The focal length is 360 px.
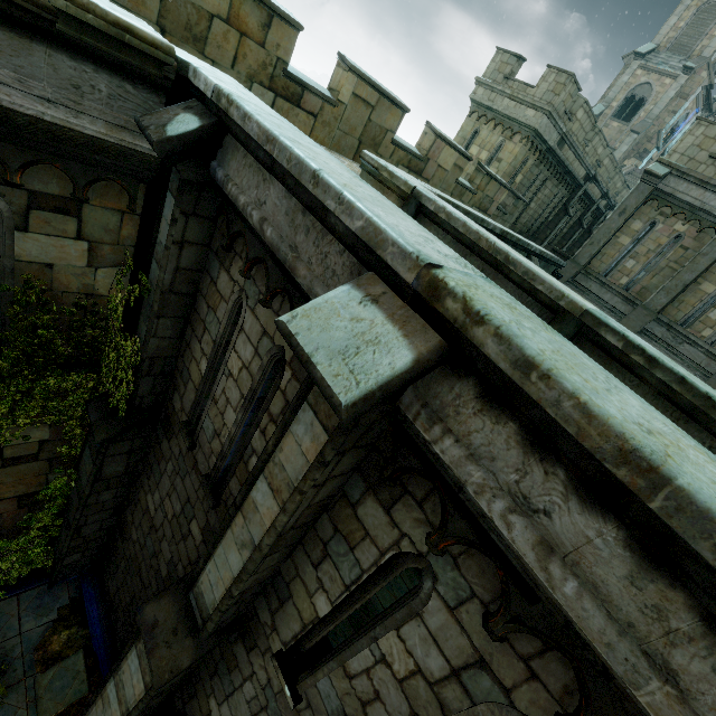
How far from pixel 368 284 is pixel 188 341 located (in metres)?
3.89

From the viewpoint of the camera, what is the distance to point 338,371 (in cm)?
188

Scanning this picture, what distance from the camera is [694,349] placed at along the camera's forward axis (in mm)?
12820

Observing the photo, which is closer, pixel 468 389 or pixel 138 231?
pixel 468 389

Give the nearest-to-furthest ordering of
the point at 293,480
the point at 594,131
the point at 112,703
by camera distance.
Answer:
1. the point at 293,480
2. the point at 112,703
3. the point at 594,131

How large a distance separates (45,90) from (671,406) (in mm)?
7096

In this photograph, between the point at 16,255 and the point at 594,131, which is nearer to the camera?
the point at 16,255

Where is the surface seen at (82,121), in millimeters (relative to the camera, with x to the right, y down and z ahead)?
(-2838, -2435, 3684)

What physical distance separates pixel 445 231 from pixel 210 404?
4.26 m

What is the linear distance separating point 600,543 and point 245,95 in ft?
16.2

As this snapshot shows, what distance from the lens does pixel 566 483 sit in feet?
5.45

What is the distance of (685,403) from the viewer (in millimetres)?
3723

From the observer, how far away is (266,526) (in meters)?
3.04

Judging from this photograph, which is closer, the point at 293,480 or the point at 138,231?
the point at 293,480

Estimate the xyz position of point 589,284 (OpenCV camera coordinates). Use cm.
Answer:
(964, -306, 1495)

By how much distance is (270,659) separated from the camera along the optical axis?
3.99m

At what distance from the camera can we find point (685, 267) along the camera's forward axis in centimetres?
1272

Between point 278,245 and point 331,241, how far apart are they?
2.14ft

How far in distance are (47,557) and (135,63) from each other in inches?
372

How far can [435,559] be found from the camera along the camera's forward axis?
2432 millimetres

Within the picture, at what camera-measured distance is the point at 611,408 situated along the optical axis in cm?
151

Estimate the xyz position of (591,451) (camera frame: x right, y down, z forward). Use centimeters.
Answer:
(95, 38, 145)

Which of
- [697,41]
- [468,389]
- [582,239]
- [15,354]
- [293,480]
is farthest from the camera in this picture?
[697,41]
